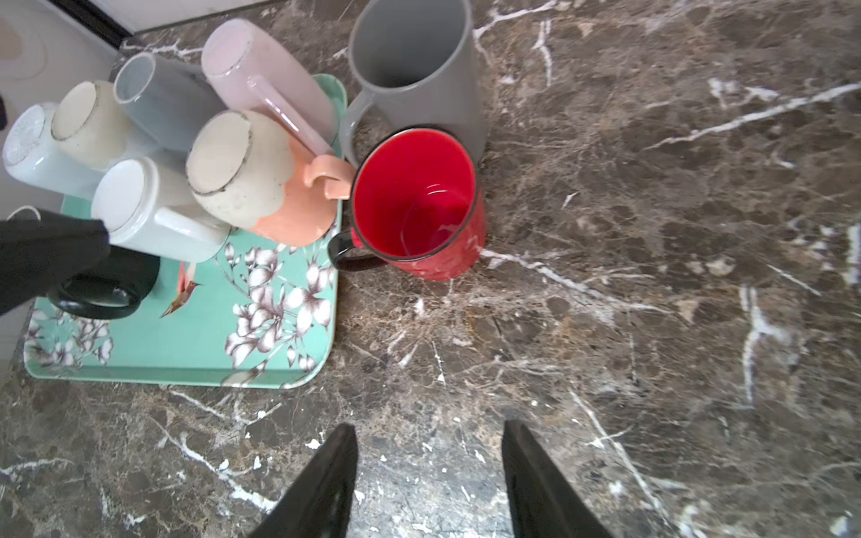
In terms of the image's left and right, which way does the red mug at <417, 210> go to reach the tray at <186, 359>? -> Left
Pretend the robot grabs the red mug at <417, 210> and brings it to the bottom-up mugs at <242, 162>. Does the gripper carry it left or right in the frame? -> Left
With respect to the bottom-up mugs at <242, 162>, where is the tray at <186, 359> in depth from the camera: farther or closer? -> Farther
